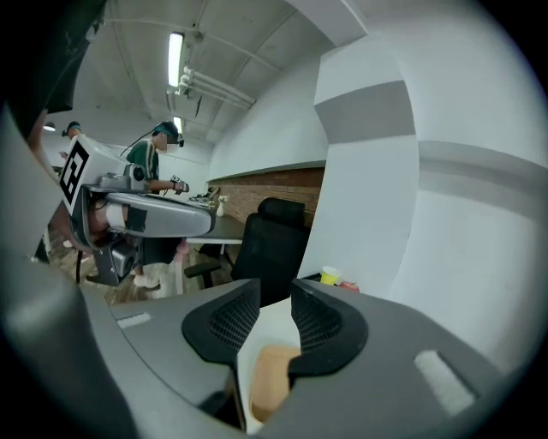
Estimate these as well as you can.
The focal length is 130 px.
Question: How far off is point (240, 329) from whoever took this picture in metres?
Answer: 0.076 m

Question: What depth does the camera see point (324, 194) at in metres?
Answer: 0.610 m

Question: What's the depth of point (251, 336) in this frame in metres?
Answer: 0.263 m

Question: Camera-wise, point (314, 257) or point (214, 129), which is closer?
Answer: point (314, 257)

